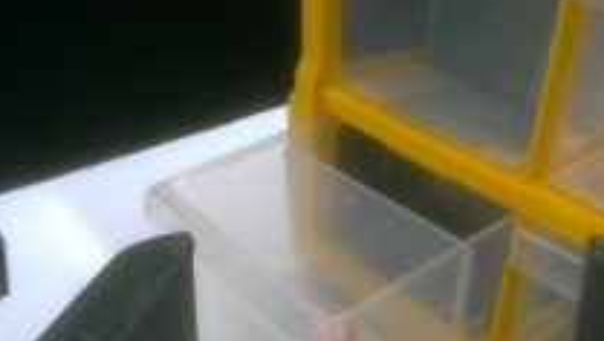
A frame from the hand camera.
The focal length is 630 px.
How much distance separates the camera from pixel (x=252, y=206)? Tell me briefly.
Pixel (x=252, y=206) lies at roughly 314 mm from the camera.

How much distance separates the camera from pixel (x=475, y=53)? Tell me briefly.
Pixel (x=475, y=53) lies at roughly 250 mm from the camera.

How much distance separates the camera from pixel (x=437, y=339)? Tell me briefly.
Pixel (x=437, y=339) lies at roughly 248 mm from the camera.

How much distance separates the camera from pixel (x=533, y=333)? Tell me briefly.
Pixel (x=533, y=333) lies at roughly 262 mm from the camera.

How much distance separates the camera from pixel (x=24, y=333)? Tell me briefly.
Pixel (x=24, y=333) lies at roughly 341 mm from the camera.

How much distance separates the camera from pixel (x=169, y=252)? Tell me briefly.
Pixel (x=169, y=252) lies at roughly 87 mm from the camera.

does pixel (x=134, y=59) sit further than 850 mm away from the lens
Return a boolean.
False

What's the straight distance from pixel (x=475, y=53) over to pixel (x=24, y=333)? Tell me briefly.
The distance separating pixel (x=475, y=53) and pixel (x=24, y=333) is roughly 274 mm.

